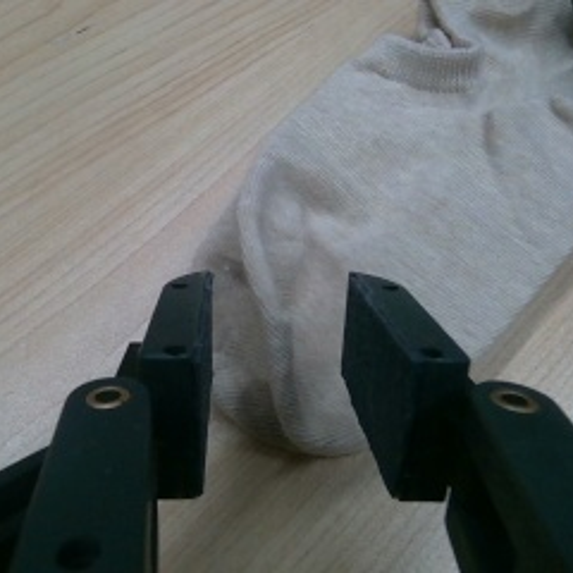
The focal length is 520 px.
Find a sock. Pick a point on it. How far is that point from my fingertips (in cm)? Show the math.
Where the fingertips would meet: pixel (273, 321), depth ≈ 11.4 cm
Sock: pixel (430, 182), depth ≈ 15.6 cm
Ahead = object depth - fingertip depth = 15.6 - 11.4 = 4.2 cm
Right of the fingertips ≈ 5.1 cm
Down from the fingertips ≈ -3.9 cm
Distance = sqrt(ahead^2 + right^2 + down^2) = sqrt(4.2^2 + 5.1^2 + (-3.9)^2) = 7.7 cm
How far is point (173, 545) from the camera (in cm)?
11.8
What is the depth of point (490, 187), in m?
0.153
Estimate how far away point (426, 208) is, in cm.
15.1
